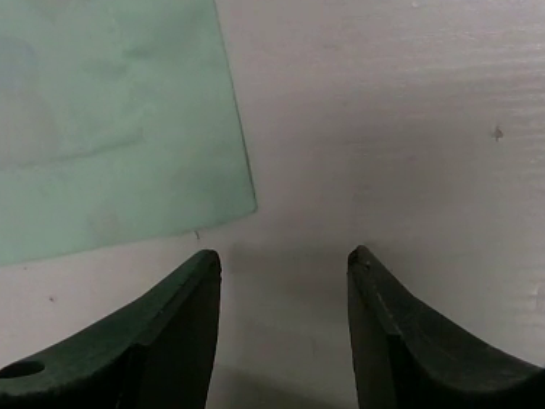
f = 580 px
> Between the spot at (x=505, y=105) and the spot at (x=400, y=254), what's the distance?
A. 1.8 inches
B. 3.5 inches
A
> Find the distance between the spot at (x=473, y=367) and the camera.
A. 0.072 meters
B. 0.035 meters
A
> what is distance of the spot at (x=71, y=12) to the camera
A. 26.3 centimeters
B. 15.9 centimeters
B
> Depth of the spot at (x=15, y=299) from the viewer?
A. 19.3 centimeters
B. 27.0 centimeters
A
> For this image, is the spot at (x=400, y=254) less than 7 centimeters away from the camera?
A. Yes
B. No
B
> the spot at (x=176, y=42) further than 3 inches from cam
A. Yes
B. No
A
